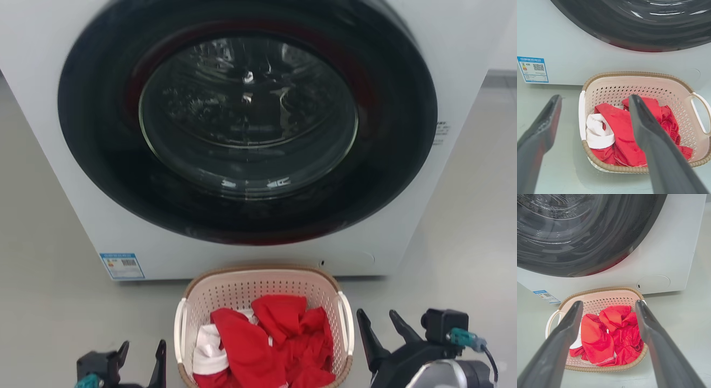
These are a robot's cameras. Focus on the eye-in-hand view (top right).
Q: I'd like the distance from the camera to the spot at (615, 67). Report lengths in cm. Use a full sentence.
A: The distance between the lens and the spot at (615, 67) is 48.2cm.
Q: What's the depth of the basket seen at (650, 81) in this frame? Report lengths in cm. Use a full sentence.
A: The z-distance from the camera to the basket seen at (650, 81) is 47.9cm.
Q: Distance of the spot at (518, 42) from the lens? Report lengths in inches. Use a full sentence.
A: Seen from the camera, the spot at (518, 42) lies at a depth of 15.1in.
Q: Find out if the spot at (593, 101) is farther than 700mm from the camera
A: no
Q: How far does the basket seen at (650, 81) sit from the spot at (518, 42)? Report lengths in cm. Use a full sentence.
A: Measured in 3D, the distance from the spot at (518, 42) to the basket seen at (650, 81) is 35.2cm.
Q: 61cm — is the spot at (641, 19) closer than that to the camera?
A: yes
